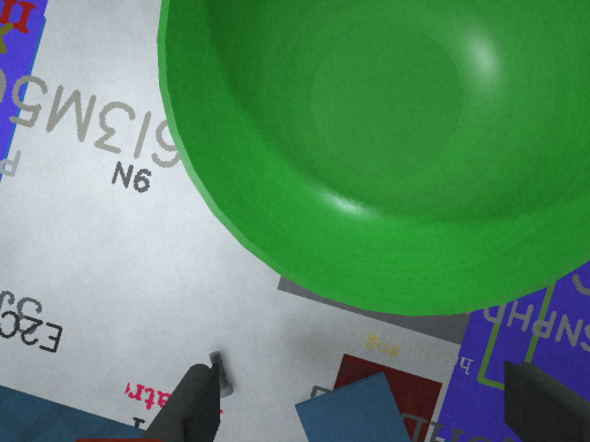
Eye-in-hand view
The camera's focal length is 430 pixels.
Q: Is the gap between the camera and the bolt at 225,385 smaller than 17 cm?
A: no
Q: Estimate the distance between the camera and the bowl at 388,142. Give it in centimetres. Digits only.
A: 22.5
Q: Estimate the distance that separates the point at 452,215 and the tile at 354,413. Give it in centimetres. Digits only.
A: 11.5
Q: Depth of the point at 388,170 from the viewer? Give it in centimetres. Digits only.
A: 22.5
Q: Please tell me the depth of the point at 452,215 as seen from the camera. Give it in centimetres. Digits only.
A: 21.1
